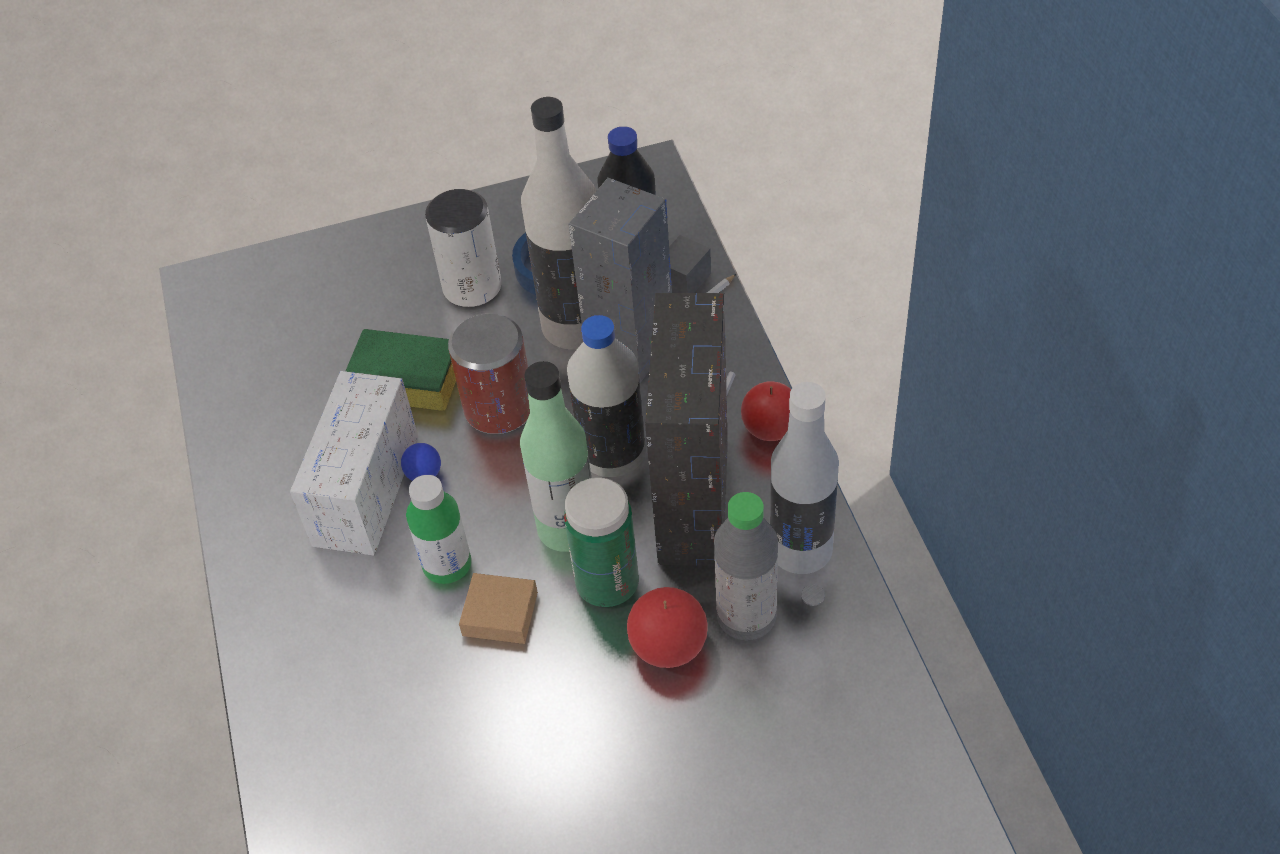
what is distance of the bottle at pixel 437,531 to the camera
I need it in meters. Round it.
Approximately 1.4 metres
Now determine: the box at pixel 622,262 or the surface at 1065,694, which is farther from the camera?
The surface at 1065,694
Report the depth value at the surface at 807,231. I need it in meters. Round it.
Approximately 2.9 metres
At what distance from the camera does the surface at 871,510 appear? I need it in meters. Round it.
Approximately 2.5 metres
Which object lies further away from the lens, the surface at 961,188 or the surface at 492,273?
The surface at 961,188
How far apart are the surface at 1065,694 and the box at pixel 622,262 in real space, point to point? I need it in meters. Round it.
Approximately 1.0 metres
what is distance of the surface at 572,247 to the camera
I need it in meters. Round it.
Approximately 1.5 metres
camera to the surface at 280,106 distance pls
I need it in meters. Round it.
Approximately 3.2 metres
